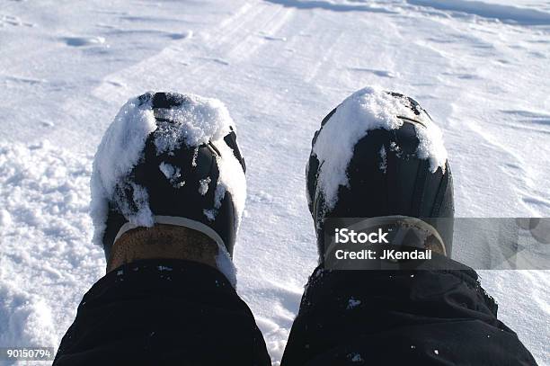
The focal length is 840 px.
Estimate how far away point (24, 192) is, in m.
0.847
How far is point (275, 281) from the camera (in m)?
0.775
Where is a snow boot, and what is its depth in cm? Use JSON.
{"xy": [169, 170], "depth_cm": 73.0}
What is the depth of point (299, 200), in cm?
89.5
